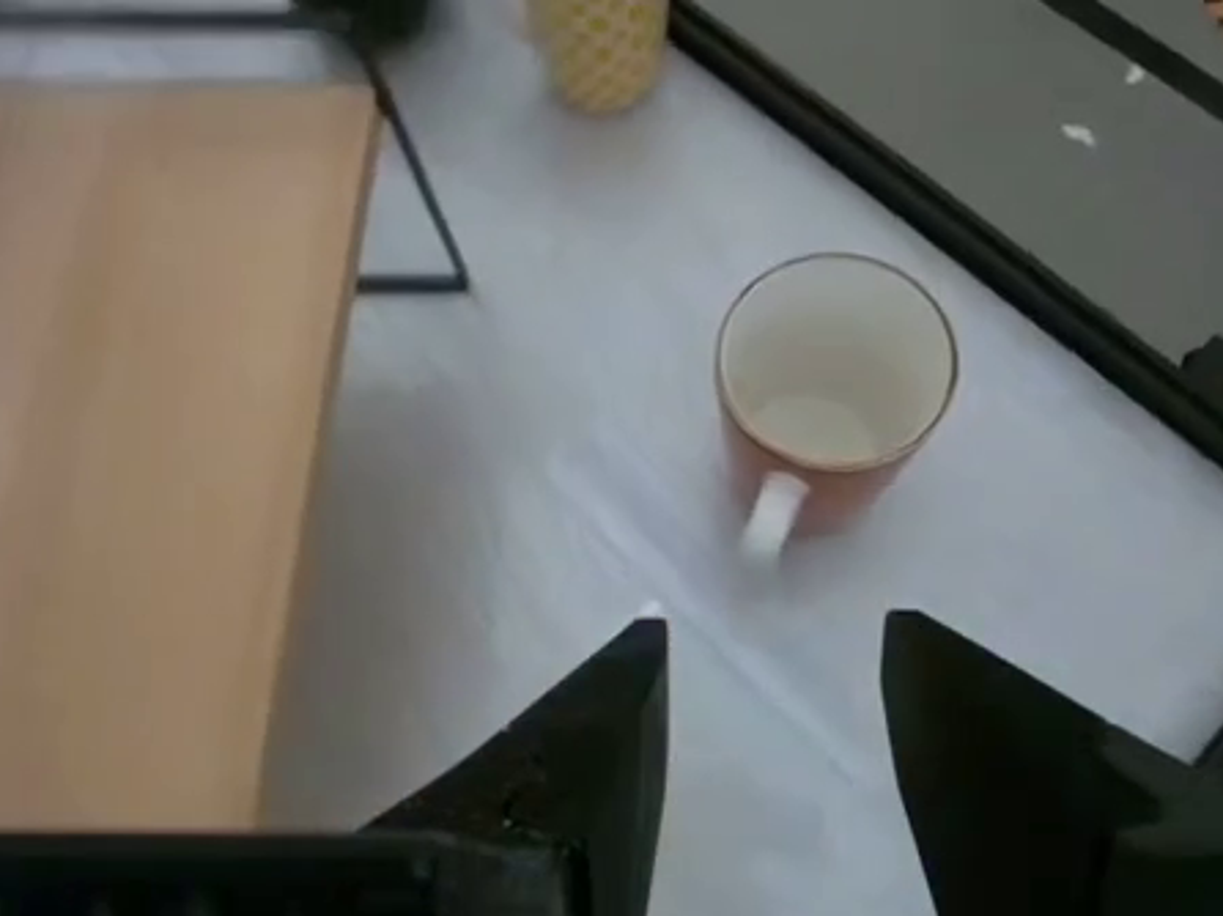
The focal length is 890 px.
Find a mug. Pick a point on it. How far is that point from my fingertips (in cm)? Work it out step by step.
Where the fingertips would meet: pixel (767, 652), depth ≈ 10.9 cm
Mug: pixel (837, 346), depth ≈ 34.2 cm
Ahead = object depth − fingertip depth = 34.2 − 10.9 = 23.3 cm
Right of the fingertips ≈ 5.0 cm
Down from the fingertips ≈ -7.8 cm
Distance = √(ahead² + right² + down²) = √(23.3² + 5.0² + (-7.8)²) = 25.1 cm
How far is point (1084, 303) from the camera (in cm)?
45.9
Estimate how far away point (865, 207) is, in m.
0.502
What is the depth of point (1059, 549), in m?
0.432
